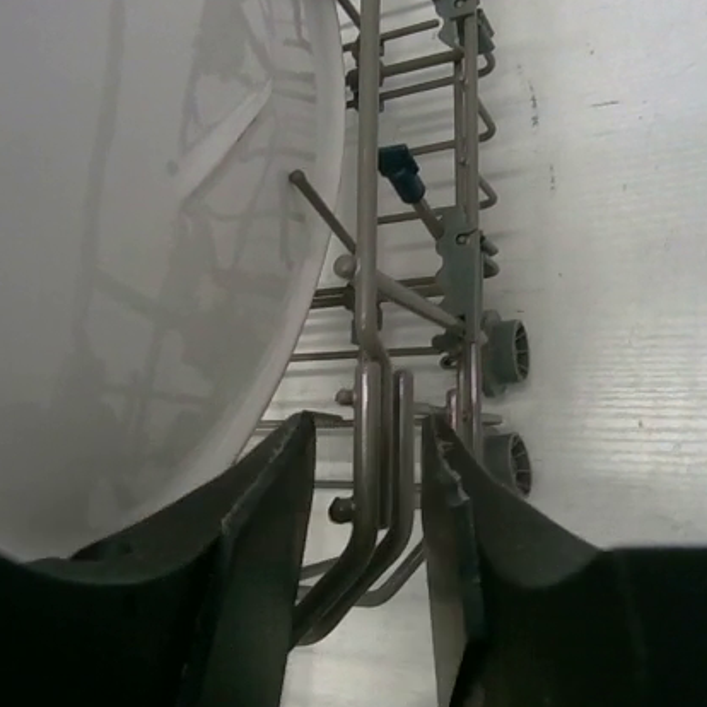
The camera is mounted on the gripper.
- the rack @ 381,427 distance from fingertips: 19 millimeters
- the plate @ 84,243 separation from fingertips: 74 millimeters
